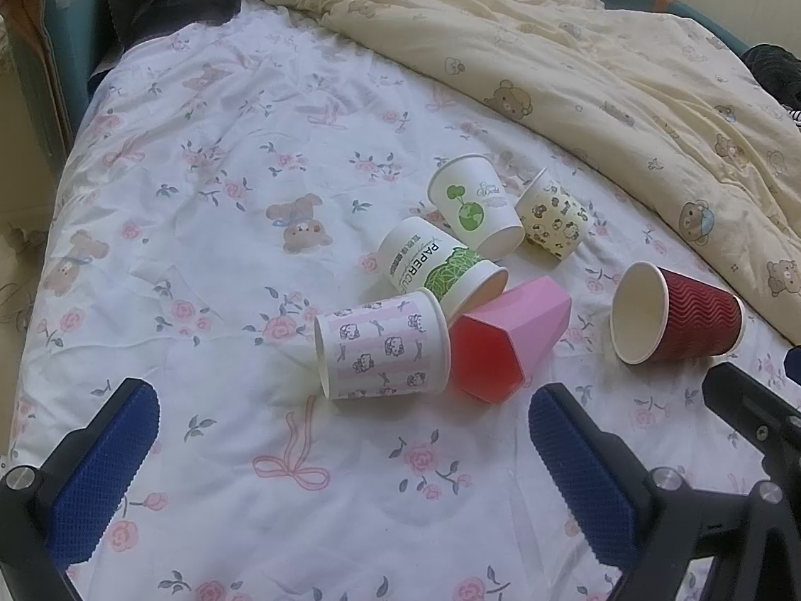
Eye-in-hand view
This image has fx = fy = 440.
Is the breadth of the pink-patterned paper cup seen at <389, 347> smaller than 4 cm?
no
